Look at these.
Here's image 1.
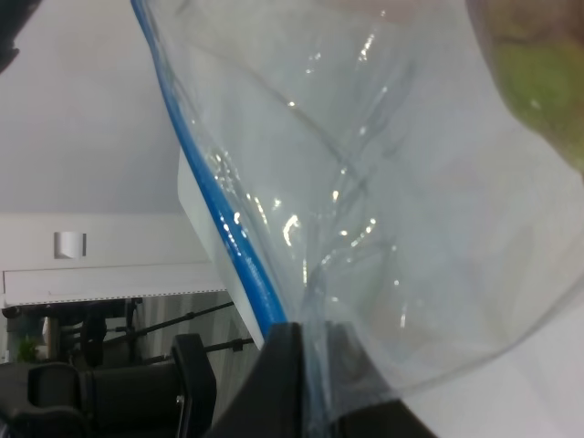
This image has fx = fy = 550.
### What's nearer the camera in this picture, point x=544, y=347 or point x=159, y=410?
Of the two, point x=544, y=347 and point x=159, y=410, the one nearest the camera is point x=544, y=347.

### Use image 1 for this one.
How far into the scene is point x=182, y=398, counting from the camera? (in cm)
Relative to the camera, point x=182, y=398 sits at a depth of 52.1cm.

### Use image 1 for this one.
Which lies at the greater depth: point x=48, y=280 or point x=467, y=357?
Of the pair point x=48, y=280 and point x=467, y=357, the one farther out is point x=48, y=280.

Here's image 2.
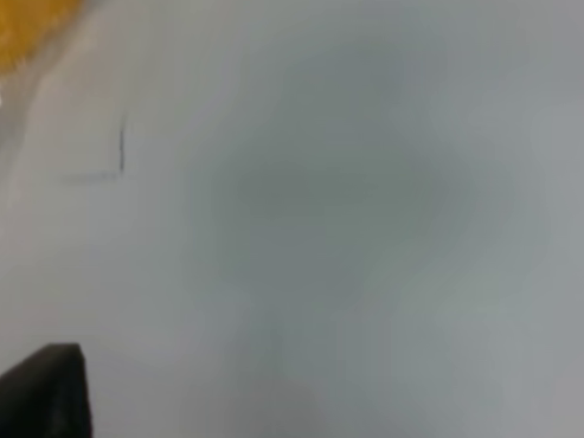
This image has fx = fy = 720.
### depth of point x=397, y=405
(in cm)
The camera is separated from point x=397, y=405 by 37.2cm.

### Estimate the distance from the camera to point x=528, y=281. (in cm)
Looking through the camera, point x=528, y=281 is about 40.4cm away.

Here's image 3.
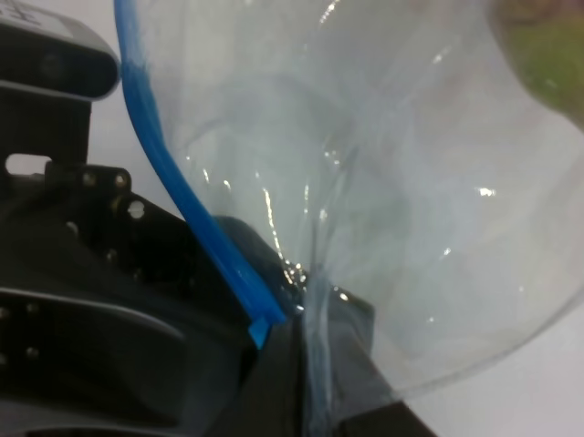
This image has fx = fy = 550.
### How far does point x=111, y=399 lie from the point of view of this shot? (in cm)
Measured from the camera, point x=111, y=399 is 9.8cm away.

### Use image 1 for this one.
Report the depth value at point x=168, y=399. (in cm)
The distance between the camera and point x=168, y=399 comes out to 52.2cm.

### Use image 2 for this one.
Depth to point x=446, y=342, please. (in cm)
Seen from the camera, point x=446, y=342 lies at a depth of 38.8cm.

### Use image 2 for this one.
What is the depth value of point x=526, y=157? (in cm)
The depth of point x=526, y=157 is 44.8cm.

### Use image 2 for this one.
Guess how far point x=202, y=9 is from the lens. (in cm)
In camera coordinates, point x=202, y=9 has a depth of 53.1cm.

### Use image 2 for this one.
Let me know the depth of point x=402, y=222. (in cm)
Point x=402, y=222 sits 43.0cm from the camera.

